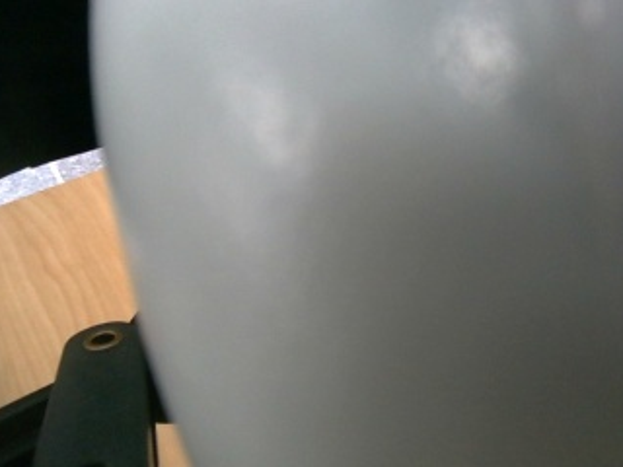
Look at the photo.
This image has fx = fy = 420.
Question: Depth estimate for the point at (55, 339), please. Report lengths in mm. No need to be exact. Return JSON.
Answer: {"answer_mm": 362}

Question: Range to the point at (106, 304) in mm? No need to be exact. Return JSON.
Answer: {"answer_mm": 388}

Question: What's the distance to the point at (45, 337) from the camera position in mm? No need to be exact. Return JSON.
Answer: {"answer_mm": 363}

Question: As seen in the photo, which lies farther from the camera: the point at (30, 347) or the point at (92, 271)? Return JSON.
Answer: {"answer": "point at (92, 271)"}

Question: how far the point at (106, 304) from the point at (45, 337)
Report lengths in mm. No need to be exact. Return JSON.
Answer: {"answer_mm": 54}

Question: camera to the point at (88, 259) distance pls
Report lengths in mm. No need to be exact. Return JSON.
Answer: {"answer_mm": 422}

